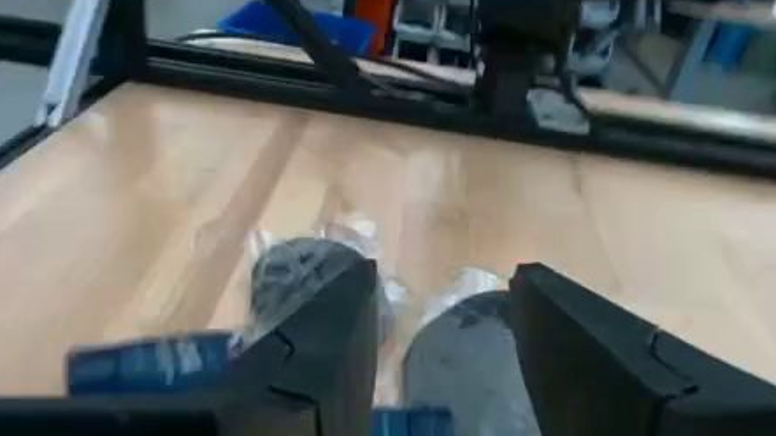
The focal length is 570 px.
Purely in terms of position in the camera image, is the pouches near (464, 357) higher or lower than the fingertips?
The pouches near (464, 357) is lower in the camera image.
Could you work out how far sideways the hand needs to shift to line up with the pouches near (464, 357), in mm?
About 27 mm right, I think.
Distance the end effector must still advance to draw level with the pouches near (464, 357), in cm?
Approx. 13.0 cm.
